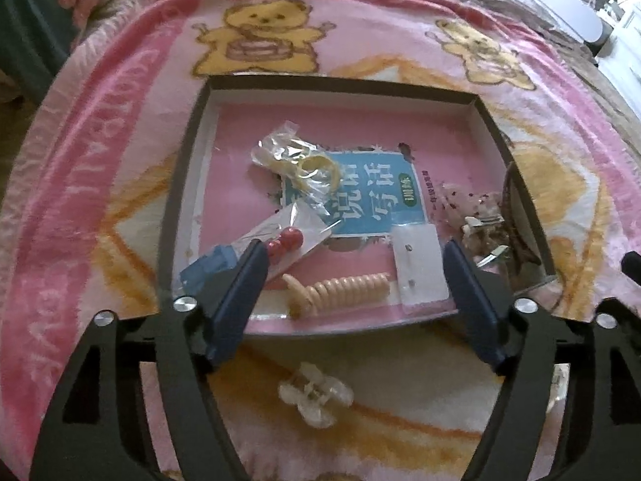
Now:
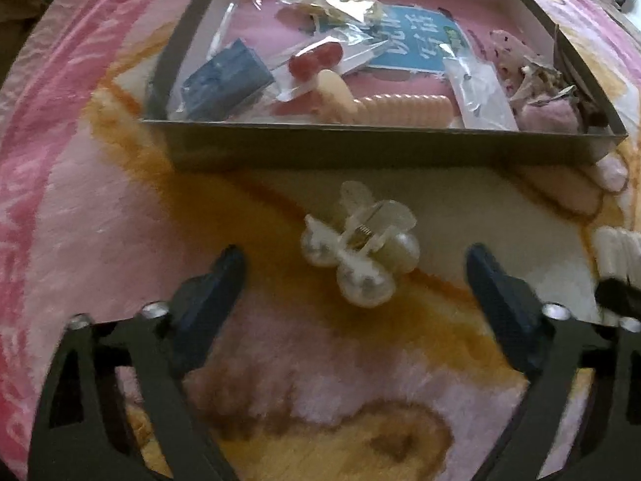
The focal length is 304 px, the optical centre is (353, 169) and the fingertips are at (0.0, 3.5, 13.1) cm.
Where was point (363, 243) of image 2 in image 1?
[316, 398]
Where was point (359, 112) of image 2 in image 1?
[313, 300]
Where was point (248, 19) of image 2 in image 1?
[223, 174]
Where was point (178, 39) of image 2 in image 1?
[169, 216]
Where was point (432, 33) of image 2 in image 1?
[387, 186]
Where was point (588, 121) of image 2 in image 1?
[521, 263]
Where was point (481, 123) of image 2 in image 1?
[415, 298]
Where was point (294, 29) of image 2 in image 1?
[263, 194]
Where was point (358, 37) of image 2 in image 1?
[317, 210]
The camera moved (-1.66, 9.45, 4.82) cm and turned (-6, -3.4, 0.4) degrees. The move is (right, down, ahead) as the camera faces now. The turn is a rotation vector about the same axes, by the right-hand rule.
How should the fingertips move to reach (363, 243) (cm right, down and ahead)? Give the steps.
Same point in image 1: (316, 398)
Lens distortion: too large to triangulate
Depth ≈ 10.7 cm
Right of the camera = (x - centre x) × depth / focal length = (363 - 353) × 10.7 / 304 = 0.4 cm
Down from the camera = (y - centre y) × depth / focal length = (243 - 169) × 10.7 / 304 = 2.6 cm
Offset = (right, down, depth) - fingertips = (0.4, 2.6, 10.7) - (0.0, 3.5, 13.1) = (0.4, -0.9, -2.4) cm
Between the fingers? maybe
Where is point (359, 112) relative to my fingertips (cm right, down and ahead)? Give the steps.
Same point in image 1: (313, 300)
Lens distortion: too large to triangulate
Depth ≈ 14.7 cm
Right of the camera = (x - centre x) × depth / focal length = (359 - 353) × 14.7 / 304 = 0.3 cm
Down from the camera = (y - centre y) × depth / focal length = (112 - 169) × 14.7 / 304 = -2.8 cm
Offset = (right, down, depth) - fingertips = (0.3, -2.8, 14.7) - (0.0, 3.5, 13.1) = (0.3, -6.3, 1.6) cm
Between the fingers? no
